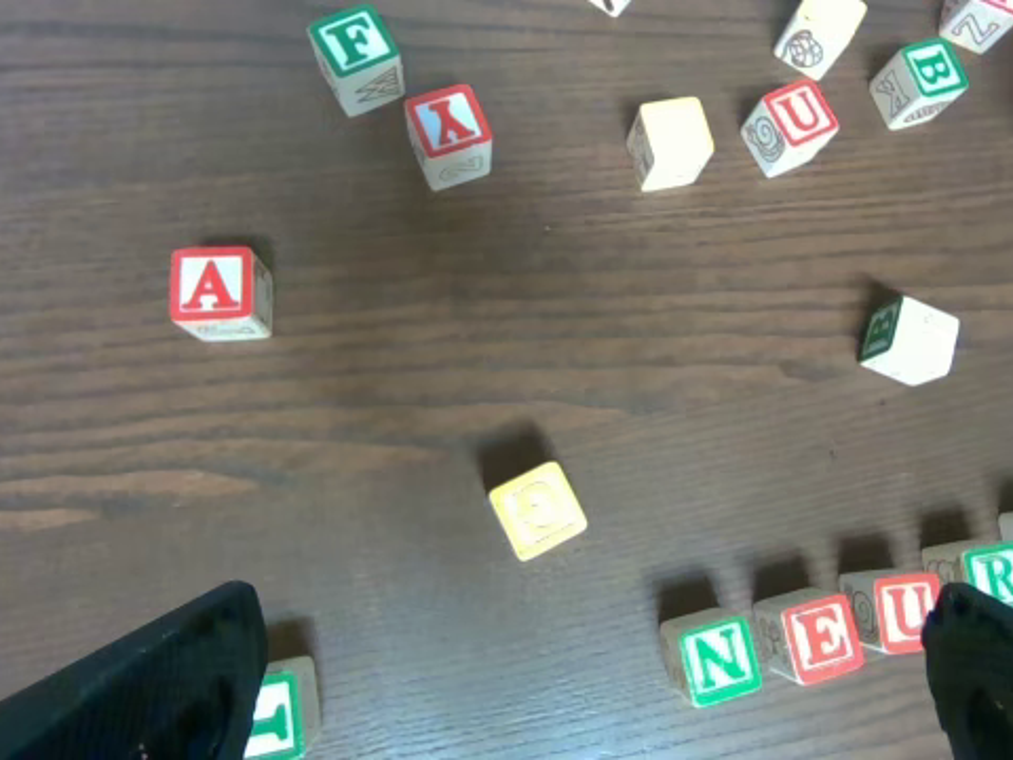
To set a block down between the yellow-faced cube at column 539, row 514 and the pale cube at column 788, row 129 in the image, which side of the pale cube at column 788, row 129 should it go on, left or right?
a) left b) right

a

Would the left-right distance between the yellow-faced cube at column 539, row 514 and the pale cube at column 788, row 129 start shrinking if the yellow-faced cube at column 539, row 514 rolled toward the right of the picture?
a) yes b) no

a

